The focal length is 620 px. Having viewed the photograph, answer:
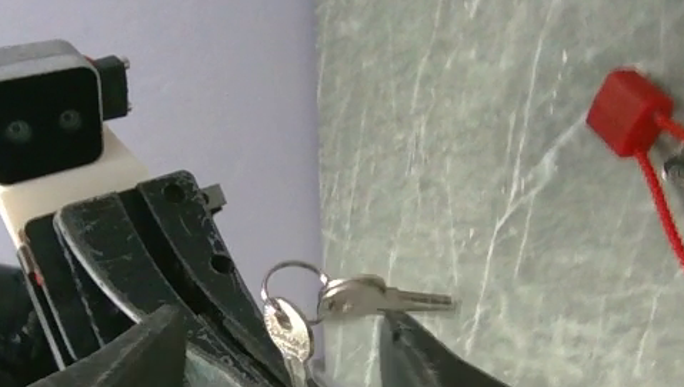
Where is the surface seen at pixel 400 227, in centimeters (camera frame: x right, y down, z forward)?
(5.2, 3.2, 56.3)

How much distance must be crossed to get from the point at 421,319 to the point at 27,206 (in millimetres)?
381

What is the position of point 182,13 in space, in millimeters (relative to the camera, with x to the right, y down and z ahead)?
(-182, -202, 706)

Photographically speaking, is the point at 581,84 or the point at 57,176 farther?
the point at 581,84

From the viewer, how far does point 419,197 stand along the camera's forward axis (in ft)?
1.747

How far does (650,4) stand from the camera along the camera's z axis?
0.317 metres

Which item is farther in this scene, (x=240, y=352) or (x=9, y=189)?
(x=9, y=189)

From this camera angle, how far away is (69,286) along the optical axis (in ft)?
0.660

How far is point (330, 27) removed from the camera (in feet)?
2.269

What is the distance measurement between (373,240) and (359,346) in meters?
0.129

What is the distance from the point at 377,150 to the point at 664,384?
13.49 inches

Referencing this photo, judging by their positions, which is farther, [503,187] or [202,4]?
[202,4]

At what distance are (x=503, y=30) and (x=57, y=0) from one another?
48.1 centimetres

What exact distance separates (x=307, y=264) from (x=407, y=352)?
26.29 inches

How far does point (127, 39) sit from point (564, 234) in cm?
52.0

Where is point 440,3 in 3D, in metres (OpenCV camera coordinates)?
(0.074, -0.144, 0.491)

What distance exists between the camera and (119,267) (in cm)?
19.3

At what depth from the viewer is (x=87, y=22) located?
67.0 cm

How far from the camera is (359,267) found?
0.655 meters

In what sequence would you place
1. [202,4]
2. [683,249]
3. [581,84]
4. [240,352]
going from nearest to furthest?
[240,352], [683,249], [581,84], [202,4]

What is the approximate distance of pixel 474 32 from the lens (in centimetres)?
45.0

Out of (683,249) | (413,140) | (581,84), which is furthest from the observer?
(413,140)

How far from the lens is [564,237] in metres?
0.375
